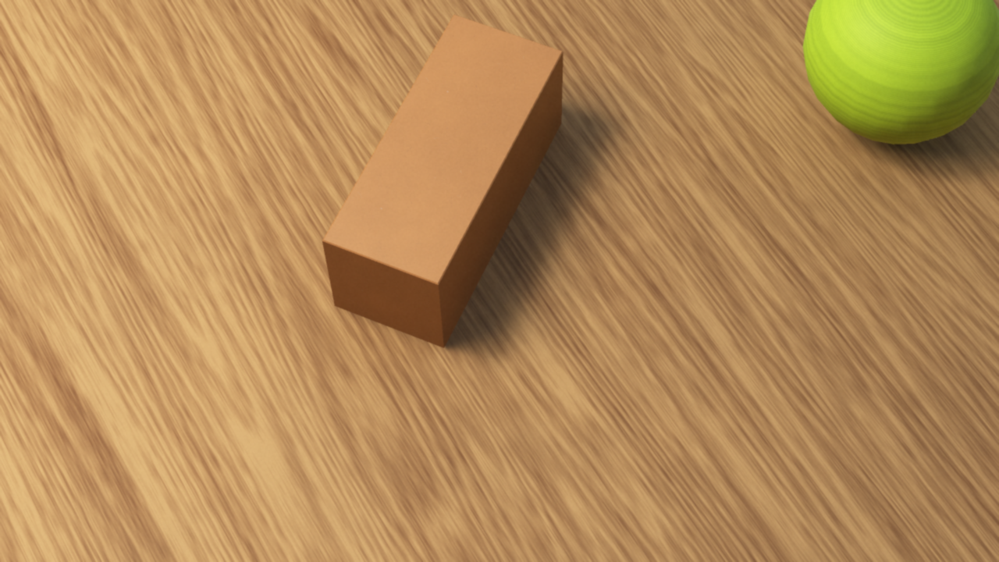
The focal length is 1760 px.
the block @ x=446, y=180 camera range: 615 millimetres
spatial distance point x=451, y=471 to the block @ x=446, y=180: 101 millimetres
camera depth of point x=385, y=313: 629 millimetres
